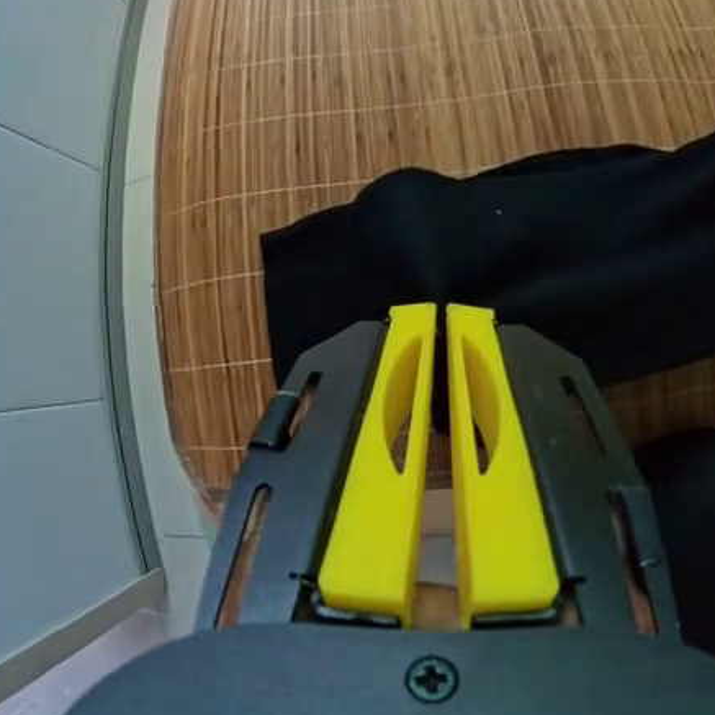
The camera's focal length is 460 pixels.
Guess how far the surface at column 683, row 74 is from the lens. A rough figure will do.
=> 12in
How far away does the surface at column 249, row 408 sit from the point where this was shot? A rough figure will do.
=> 15in
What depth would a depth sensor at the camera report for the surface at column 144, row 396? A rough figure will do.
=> 46in
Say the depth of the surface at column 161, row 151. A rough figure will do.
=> 16in
